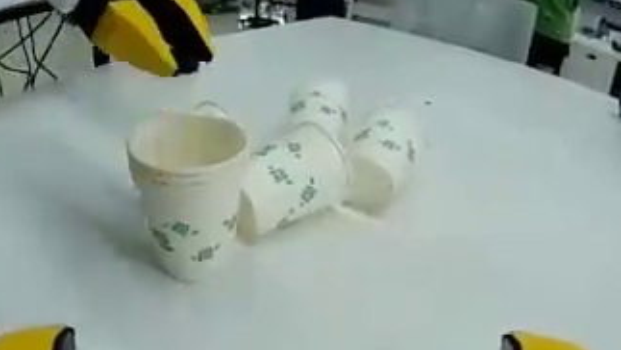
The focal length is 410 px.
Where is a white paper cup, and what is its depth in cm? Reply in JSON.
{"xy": [187, 156], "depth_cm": 27.0}
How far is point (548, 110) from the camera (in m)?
0.659
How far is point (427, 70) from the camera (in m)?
0.798
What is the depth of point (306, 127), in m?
0.325
